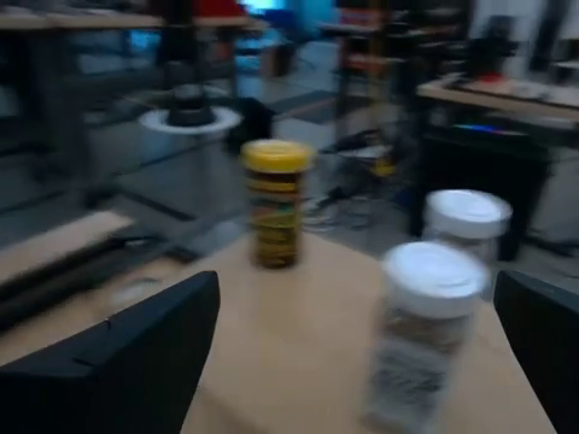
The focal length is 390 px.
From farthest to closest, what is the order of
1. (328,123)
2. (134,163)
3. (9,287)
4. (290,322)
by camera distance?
(328,123)
(134,163)
(9,287)
(290,322)

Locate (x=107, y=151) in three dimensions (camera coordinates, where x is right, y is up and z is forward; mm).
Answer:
(-1336, 486, 2994)

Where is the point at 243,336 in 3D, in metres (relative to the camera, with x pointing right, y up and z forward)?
(-0.033, -0.087, 0.287)

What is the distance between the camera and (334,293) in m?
0.33

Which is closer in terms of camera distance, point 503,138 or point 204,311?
point 204,311

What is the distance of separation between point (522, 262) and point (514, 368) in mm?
1902

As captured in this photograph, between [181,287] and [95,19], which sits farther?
[95,19]

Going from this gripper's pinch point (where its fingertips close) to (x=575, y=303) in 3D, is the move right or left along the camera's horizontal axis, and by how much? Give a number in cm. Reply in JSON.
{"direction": "right", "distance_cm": 4.1}

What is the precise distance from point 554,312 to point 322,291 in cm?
25.7

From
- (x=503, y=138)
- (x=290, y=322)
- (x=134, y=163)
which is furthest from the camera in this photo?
(x=134, y=163)

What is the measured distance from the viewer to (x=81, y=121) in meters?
2.50

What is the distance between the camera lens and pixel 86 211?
90.32 inches

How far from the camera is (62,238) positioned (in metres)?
0.66

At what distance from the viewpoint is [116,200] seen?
7.813 feet

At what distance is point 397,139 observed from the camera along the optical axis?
2.64 metres

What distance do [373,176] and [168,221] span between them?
1.26 meters

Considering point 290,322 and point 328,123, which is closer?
point 290,322

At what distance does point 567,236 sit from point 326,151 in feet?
5.40

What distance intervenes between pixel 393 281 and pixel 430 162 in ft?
5.95

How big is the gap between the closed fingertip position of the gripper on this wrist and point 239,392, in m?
0.17

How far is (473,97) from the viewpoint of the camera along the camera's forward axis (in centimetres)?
193.4

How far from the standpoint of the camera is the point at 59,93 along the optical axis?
2.37 metres

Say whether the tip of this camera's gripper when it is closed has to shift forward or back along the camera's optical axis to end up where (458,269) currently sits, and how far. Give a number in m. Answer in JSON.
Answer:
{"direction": "forward", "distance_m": 0.082}

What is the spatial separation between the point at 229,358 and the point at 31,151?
287.3cm

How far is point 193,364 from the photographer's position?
0.300 ft

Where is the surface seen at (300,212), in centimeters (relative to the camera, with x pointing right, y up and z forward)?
(1.0, 0.3, 33.2)

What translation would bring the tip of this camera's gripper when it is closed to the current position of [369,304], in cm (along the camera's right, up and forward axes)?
(4.7, -5.3, 20.8)
